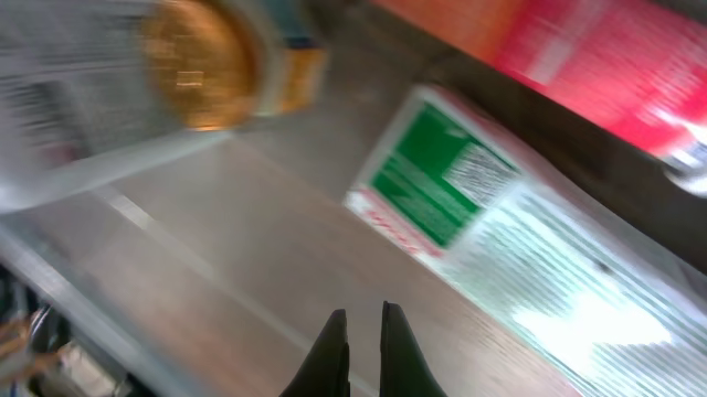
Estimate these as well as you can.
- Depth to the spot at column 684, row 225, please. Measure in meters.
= 0.114
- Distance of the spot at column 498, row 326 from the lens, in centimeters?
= 15.8
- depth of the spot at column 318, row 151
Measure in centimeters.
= 16.5
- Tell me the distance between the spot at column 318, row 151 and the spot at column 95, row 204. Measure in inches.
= 8.3
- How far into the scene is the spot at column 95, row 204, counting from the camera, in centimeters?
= 27.0
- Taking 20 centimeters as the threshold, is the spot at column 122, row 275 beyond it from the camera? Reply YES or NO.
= YES
